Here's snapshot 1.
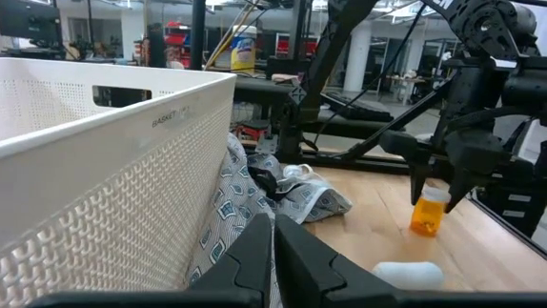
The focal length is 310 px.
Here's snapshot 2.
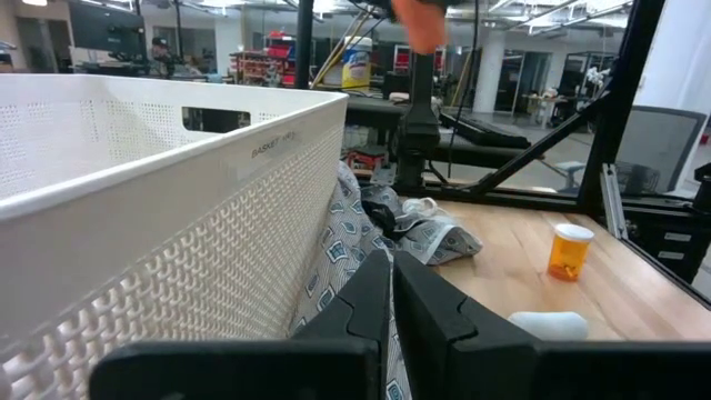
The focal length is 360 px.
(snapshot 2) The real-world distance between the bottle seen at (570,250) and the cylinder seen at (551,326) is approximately 16.7 cm.
